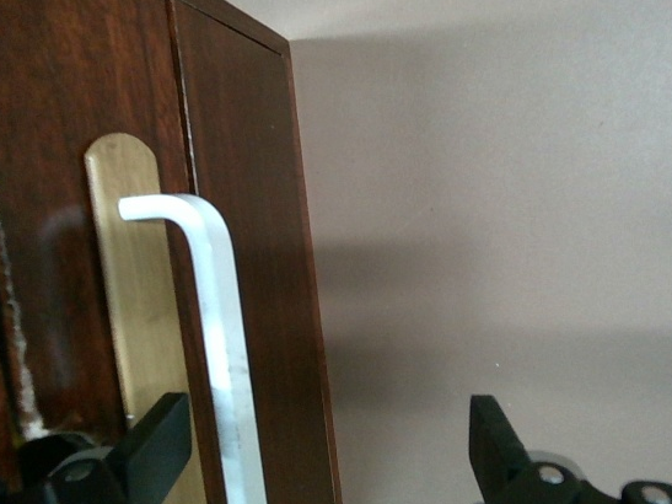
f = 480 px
The camera sees pixel [510, 330] at a depth of 269 millimeters.
The camera sees pixel [135, 456] at a depth of 123 millimeters.
The camera sees pixel [575, 156] at a depth of 244 millimeters.
The camera sees pixel [301, 275] at a depth of 288 millimeters.
